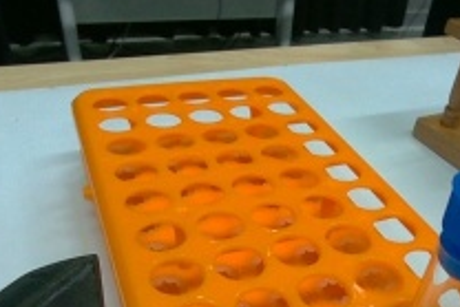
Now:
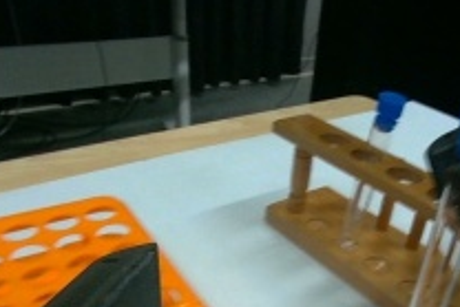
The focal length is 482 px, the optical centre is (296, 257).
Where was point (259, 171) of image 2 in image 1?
[400, 90]
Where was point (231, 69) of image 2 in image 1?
[332, 17]
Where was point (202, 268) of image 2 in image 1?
hidden
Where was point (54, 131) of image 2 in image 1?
hidden
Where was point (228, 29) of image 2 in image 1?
out of view
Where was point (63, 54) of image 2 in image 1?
out of view
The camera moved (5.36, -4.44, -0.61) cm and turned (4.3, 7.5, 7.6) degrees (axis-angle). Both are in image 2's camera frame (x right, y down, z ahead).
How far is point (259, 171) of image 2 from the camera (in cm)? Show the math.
In image 1: (400, 90)
Lens distortion: small
Corrected for the turn = (400, 90) rotated by (-4.3, -7.5, -7.6) degrees = (314, 124)
Shift in x = 314 − 259 = 55 px
Pixels from centre = 314 − 296 = 18 px
Depth = (focal length × move right − pixels from centre × move ahead) ÷ shift = (482 × 5.36 − 18 × (-0.61)) ÷ 55 = (2583.52 − (-10.98)) ÷ 55 = 2594.5 ÷ 55 = 47.2 cm
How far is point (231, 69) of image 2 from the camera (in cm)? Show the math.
In image 1: (332, 17)
Lens distortion: small
Corrected for the turn = (332, 17) rotated by (-4.3, -7.5, -7.6) degrees = (240, 61)
Shift in x = 240 − 231 = 9 px, too small to triangulate
Estimated depth ≈ 252.0 cm
